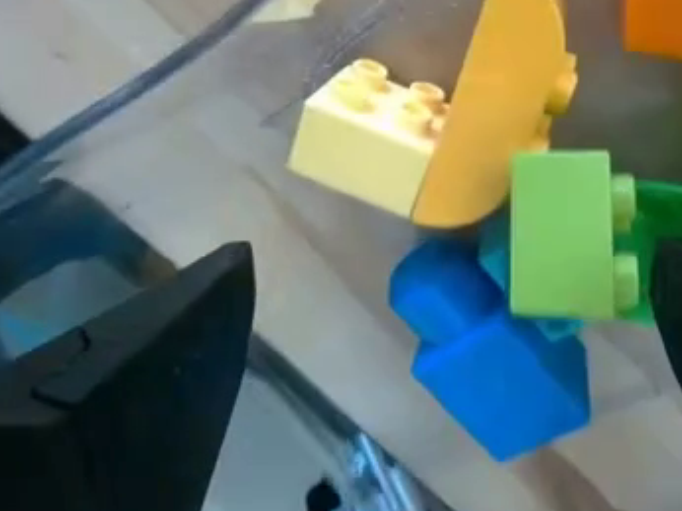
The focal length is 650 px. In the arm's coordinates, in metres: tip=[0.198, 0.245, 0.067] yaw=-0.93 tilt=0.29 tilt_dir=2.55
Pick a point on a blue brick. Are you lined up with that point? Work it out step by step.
Blue brick: pixel (491, 346)
Where the gripper would land: (504, 174)
Offset right in the image ≈ 0.001 m
Offset up in the image ≈ -0.048 m
Image right, in the arm's axes = (cos(yaw), sin(yaw)) = (cos(-0.93), sin(-0.93)) = (0.598, -0.802)
Image up, in the arm's axes = (-sin(yaw), cos(yaw)) = (0.802, 0.598)
Move = offset right * image right + offset up * image up = 0.001 * (0.598, -0.802) + (-0.048) * (0.802, 0.598) = (-0.038, -0.030) m
New position = tip + move = (0.198, 0.245) + (-0.038, -0.030) = (0.160, 0.215) m
Length of the move = sqrt((-0.038)^2 + (-0.030)^2) = 0.048 m
Lined up (within 0.02 m)? 0.048 >= 0.02, so no
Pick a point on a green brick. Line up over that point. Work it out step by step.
Green brick: pixel (564, 233)
Where the gripper would land: (504, 174)
Offset right in the image ≈ 0.015 m
Offset up in the image ≈ -0.001 m
Image right, in the arm's axes = (cos(yaw), sin(yaw)) = (cos(-0.93), sin(-0.93)) = (0.598, -0.802)
Image up, in the arm's axes = (-sin(yaw), cos(yaw)) = (0.802, 0.598)
Move = offset right * image right + offset up * image up = 0.015 * (0.598, -0.802) + (-0.001) * (0.802, 0.598) = (0.008, -0.013) m
New position = tip + move = (0.198, 0.245) + (0.008, -0.013) = (0.206, 0.232) m
Length of the move = sqrt(0.008^2 + (-0.013)^2) = 0.015 m
Already lined up (within 0.02 m)? 0.015 < 0.02, so yes
